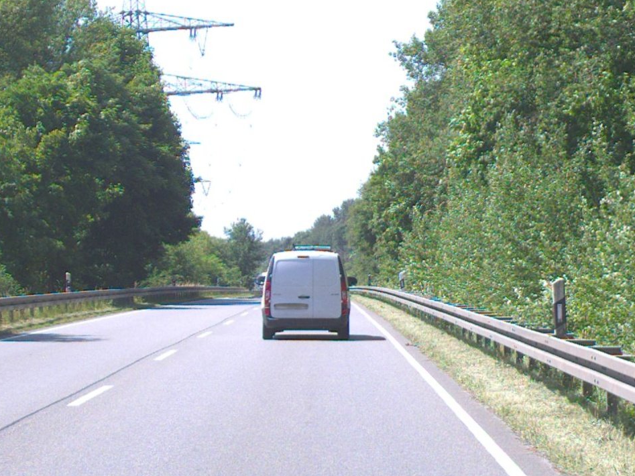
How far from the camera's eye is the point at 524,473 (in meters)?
16.3

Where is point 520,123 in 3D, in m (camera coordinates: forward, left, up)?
(56.73, -5.02, 2.80)

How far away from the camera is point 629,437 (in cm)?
1851

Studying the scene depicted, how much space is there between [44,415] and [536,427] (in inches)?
190

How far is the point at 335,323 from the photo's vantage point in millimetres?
44510

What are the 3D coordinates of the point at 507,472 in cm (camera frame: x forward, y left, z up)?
(1638, -136, -167)

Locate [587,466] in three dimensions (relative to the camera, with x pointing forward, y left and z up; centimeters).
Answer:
(1636, -192, -162)

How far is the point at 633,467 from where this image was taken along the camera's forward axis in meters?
15.9

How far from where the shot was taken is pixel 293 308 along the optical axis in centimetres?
4454

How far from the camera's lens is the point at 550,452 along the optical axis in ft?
59.6

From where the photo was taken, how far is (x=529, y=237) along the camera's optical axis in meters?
46.9

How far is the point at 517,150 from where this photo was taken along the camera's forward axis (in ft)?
169

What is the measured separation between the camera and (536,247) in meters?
46.7
